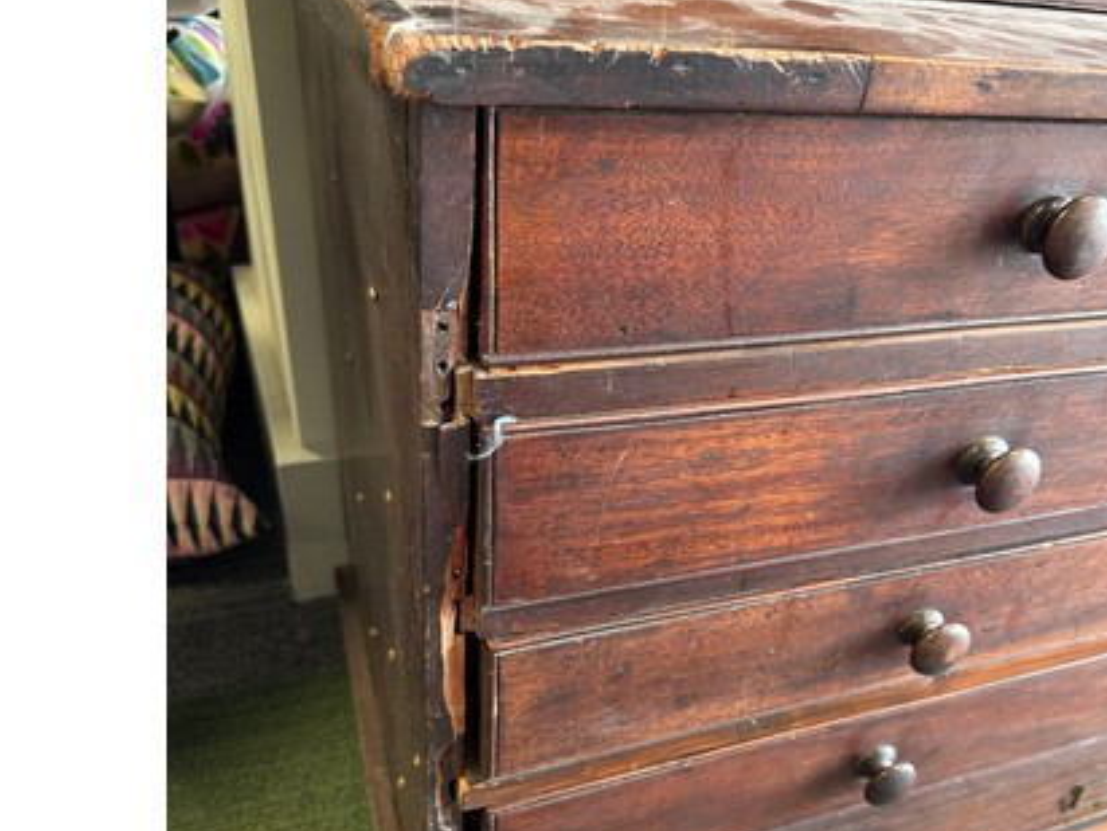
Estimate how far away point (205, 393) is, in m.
1.315
